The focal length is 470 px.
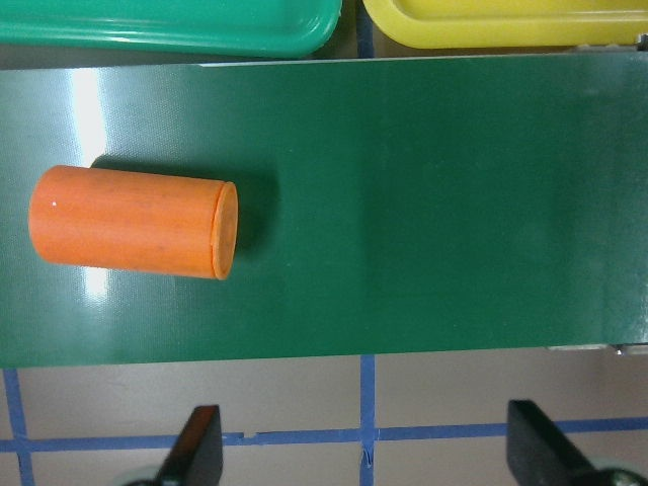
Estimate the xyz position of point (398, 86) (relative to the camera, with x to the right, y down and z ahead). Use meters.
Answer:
(0.035, -0.076, 0.227)

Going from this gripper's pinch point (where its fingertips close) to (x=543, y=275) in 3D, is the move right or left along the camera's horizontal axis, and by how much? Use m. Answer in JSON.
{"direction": "right", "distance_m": 0.101}

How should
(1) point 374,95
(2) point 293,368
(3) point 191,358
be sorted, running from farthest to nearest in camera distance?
(2) point 293,368, (3) point 191,358, (1) point 374,95

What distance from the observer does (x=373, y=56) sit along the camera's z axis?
28.9 cm

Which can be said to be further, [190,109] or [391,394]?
[391,394]

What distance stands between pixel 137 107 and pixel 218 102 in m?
0.040

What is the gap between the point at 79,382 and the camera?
0.326m

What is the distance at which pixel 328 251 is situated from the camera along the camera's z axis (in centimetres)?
24.1

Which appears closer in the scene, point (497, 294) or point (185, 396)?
point (497, 294)

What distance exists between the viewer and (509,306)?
0.812 ft

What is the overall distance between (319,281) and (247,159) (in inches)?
2.83

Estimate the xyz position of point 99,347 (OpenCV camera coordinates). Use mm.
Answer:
(-119, 55, 247)

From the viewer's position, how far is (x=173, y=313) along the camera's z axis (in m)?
0.246

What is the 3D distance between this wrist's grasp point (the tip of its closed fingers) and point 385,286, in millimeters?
94

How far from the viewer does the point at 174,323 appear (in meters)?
0.247

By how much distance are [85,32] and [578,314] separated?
0.307 m

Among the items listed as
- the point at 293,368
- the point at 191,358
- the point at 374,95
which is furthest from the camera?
the point at 293,368

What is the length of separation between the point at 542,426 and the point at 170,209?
16.3cm

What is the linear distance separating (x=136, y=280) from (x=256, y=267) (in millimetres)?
63

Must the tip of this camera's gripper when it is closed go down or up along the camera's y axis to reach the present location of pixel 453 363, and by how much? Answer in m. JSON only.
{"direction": "down", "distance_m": 0.027}

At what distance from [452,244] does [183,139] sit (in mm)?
144

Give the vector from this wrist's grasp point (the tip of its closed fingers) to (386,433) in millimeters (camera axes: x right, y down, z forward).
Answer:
(31, 79, 177)

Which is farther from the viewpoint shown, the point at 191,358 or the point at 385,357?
the point at 385,357

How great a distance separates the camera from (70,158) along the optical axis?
23.3 cm

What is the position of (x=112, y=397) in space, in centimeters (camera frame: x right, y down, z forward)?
(-14.9, 10.8, 32.8)

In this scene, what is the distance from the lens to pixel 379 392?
0.332 m

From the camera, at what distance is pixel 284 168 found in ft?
0.767
